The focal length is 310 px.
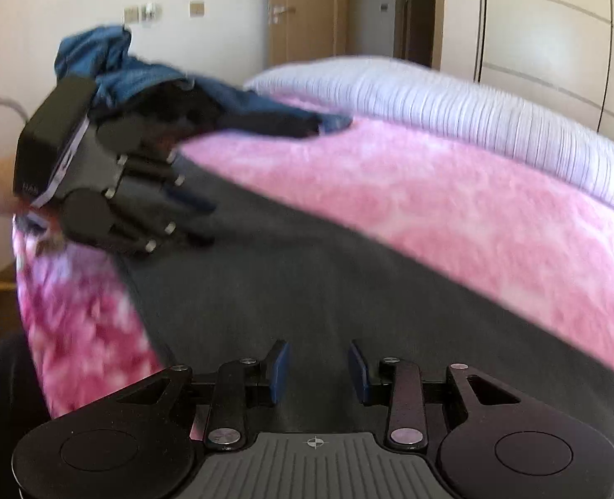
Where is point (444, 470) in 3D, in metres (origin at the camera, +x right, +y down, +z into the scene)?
(0.024, 0.038, 0.040)

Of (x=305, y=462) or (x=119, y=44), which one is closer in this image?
(x=305, y=462)

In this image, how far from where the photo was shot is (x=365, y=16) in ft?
6.902

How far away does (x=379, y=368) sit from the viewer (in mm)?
90

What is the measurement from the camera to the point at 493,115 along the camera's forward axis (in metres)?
0.521

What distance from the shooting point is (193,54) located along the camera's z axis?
4.628ft

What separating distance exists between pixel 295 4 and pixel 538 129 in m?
1.733

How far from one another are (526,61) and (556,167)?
4.354 feet

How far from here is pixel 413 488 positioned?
3.7 cm

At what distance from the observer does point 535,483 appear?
0.098 feet

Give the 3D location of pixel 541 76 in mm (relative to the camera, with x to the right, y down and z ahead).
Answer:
(1269, -987, 1125)

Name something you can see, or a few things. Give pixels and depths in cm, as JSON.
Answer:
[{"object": "wooden door", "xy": [303, 21], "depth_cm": 158.9}, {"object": "pale striped duvet", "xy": [462, 104], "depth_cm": 56.0}]

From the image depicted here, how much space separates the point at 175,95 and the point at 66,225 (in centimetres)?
46.3

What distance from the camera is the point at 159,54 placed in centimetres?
130.5

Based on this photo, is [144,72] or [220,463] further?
[144,72]

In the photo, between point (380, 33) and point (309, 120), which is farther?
point (380, 33)

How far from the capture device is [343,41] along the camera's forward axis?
1.962 meters

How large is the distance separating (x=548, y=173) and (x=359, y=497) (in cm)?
67.7
